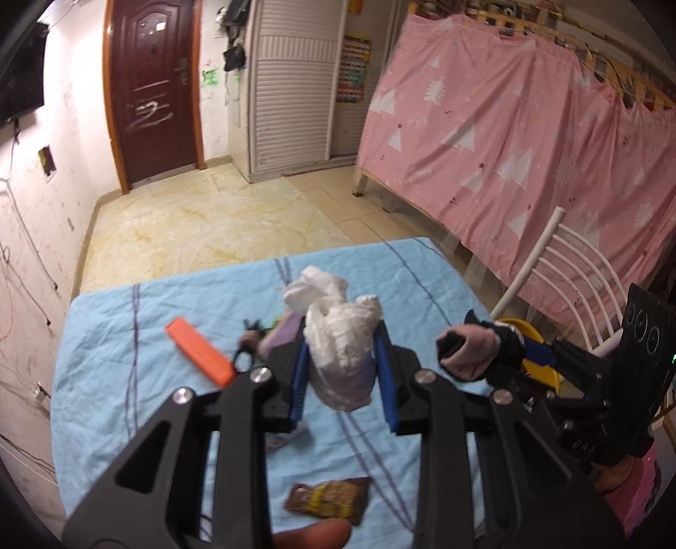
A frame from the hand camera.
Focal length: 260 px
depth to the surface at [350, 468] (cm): 17.1
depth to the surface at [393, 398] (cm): 7.0
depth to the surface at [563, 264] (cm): 90.0
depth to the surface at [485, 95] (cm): 101.6
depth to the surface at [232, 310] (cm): 27.3
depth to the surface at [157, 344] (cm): 22.0
